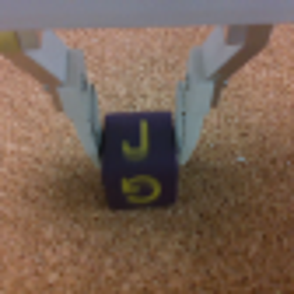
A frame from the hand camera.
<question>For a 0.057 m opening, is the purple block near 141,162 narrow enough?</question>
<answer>yes</answer>
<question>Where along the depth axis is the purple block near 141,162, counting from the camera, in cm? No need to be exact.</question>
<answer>The depth is 16 cm.</answer>
